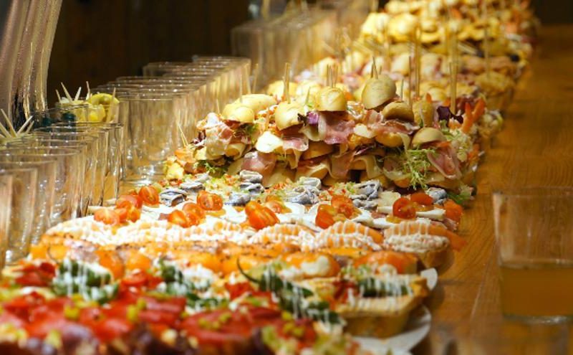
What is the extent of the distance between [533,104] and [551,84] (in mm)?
876

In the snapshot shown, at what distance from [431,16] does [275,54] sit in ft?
5.84

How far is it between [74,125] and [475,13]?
447cm

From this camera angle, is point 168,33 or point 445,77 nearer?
point 445,77

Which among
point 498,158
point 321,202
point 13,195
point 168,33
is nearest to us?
point 13,195

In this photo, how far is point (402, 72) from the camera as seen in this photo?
18.8 feet

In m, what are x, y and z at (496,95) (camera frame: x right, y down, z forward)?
(0.95, -0.37, 5.46)

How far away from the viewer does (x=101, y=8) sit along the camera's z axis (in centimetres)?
795

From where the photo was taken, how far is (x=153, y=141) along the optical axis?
3855 millimetres

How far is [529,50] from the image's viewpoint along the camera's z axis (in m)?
7.73

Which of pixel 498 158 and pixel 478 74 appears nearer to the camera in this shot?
pixel 498 158

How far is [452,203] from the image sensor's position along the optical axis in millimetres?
3393

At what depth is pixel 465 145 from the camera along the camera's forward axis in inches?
156

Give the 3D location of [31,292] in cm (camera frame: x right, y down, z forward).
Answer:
(-46, 21, 219)

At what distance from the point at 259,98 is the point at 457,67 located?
1.83 metres

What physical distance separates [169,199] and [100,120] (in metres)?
0.42

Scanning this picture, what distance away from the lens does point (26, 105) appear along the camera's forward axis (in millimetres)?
3568

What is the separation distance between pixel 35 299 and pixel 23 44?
151cm

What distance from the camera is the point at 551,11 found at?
12586mm

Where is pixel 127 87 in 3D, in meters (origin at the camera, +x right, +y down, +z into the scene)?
(-0.52, -0.29, 3.92)

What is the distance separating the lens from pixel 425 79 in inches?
220

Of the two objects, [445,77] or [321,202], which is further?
[445,77]

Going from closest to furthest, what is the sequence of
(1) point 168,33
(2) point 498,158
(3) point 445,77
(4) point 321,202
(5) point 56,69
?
(4) point 321,202
(2) point 498,158
(3) point 445,77
(5) point 56,69
(1) point 168,33
